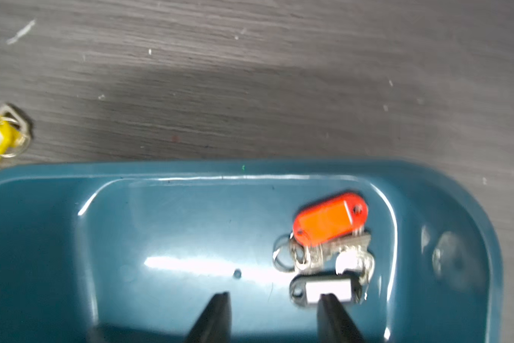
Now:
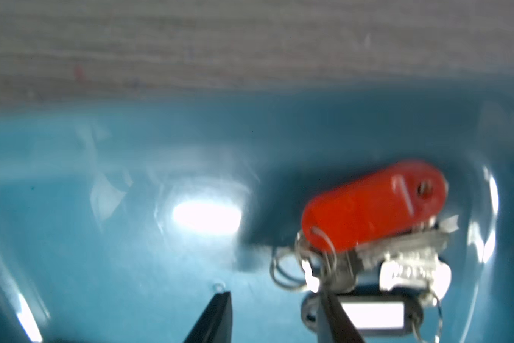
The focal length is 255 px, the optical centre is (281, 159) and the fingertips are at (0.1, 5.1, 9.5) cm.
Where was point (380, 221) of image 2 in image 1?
[335, 229]
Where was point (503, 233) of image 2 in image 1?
[398, 234]
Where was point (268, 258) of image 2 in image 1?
[270, 252]
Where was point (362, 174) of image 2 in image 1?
[325, 201]
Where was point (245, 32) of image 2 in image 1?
[268, 126]
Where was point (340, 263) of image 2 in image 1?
[314, 254]
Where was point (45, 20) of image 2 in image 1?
[163, 110]
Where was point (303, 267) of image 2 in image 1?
[292, 257]
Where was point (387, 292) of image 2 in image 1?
[341, 274]
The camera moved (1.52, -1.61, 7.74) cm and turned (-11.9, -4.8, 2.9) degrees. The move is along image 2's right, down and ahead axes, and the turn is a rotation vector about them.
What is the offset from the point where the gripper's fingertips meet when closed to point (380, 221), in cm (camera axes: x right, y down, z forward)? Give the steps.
In image 1: (335, 229)
Lens distortion: small, but non-square pixels can throw off triangulation
Depth by eye ≈ 8.6 cm
Right of the camera = (x − centre x) × depth / focal length = (380 − 281) × 8.6 / 255 = 3.3 cm
Down from the camera = (y − centre y) × depth / focal length = (221 − 159) × 8.6 / 255 = 2.1 cm
Offset = (right, down, depth) − fingertips = (3.3, 2.1, 8.6) − (0.1, 5.1, 9.5) = (3.2, -3.0, -0.9) cm
Would the fingertips close on that exact spot? no
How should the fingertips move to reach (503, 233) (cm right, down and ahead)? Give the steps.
In image 1: (398, 234)
Lens distortion: small
With the camera's turn undone = (398, 234) rotated by (11.9, 4.8, -2.9) degrees = (422, 174)
Disparity in x = 422 − 503 = -81 px
Pixels from centre = 422 − 281 = 141 px
Depth = (focal length × move right − pixels from centre × move ahead) / disparity = (255 × 1.52 − 141 × 7.74) / (-81) = (387.6 − 1091.34) / (-81) = -703.74 / (-81) = 8.7 cm
Right of the camera = (x − centre x) × depth / focal length = (503 − 281) × 8.7 / 255 = 7.6 cm
Down from the camera = (y − centre y) × depth / focal length = (233 − 159) × 8.7 / 255 = 2.5 cm
Offset = (right, down, depth) − fingertips = (7.6, 2.5, 8.7) − (0.1, 5.1, 9.5) = (7.5, -2.6, -0.8) cm
Would the fingertips close on that exact spot? no
